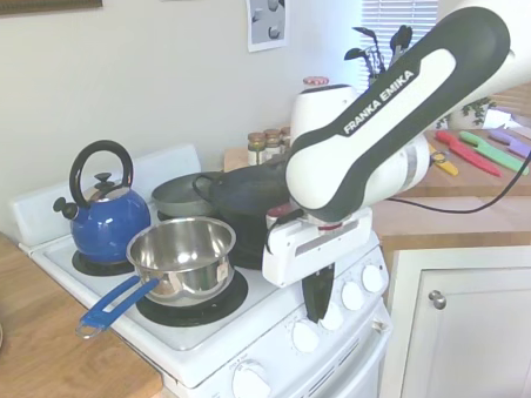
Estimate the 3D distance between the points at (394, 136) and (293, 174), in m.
0.115
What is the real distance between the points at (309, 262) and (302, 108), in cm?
21.0
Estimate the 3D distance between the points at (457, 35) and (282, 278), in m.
0.356
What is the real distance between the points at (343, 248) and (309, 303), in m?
0.100
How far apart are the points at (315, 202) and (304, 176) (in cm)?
2.9
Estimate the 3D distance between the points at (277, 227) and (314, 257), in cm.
8.1
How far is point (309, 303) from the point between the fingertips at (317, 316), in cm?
2.9
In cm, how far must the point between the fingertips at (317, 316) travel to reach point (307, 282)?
6.9
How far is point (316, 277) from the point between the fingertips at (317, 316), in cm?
8.2
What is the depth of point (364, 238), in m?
0.699
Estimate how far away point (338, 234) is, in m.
0.661
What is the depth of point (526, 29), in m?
0.341
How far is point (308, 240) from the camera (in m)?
0.623
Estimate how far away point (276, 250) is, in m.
0.598
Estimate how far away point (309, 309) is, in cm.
70.1
